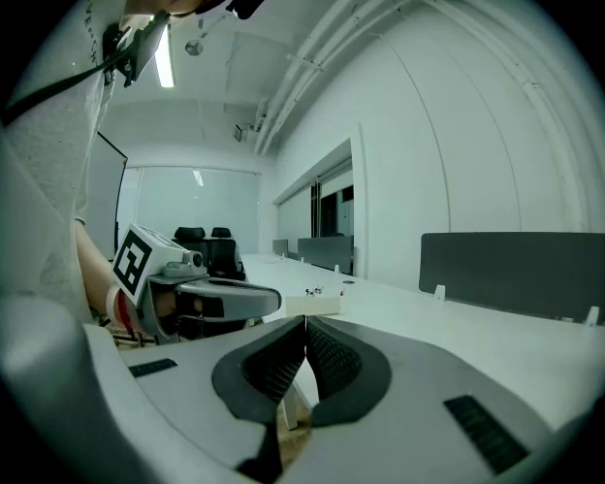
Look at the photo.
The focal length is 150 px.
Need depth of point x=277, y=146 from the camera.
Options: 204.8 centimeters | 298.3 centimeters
298.3 centimeters
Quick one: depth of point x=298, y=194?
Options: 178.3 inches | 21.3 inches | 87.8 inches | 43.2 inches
87.8 inches
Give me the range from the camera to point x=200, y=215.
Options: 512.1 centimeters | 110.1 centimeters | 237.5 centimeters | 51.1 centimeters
237.5 centimeters
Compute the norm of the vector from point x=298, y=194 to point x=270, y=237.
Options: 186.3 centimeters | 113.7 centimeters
113.7 centimeters
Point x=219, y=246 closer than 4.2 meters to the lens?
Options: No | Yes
Yes
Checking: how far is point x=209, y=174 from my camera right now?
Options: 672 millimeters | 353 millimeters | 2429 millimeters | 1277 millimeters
2429 millimeters
